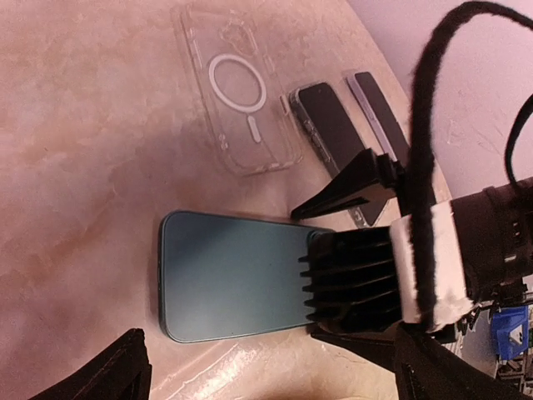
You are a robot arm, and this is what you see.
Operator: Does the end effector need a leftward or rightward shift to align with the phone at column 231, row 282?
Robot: Left, as far as I can tell.
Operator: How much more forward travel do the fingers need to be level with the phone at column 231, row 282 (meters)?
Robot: Around 0.067 m to go.
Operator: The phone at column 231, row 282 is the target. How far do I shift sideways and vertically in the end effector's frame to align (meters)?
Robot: Shift 0.022 m to the left and 0.030 m down.
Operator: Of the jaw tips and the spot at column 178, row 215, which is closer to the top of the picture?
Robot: The spot at column 178, row 215 is closer to the top edge than the jaw tips.
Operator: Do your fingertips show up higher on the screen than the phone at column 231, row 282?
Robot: No.
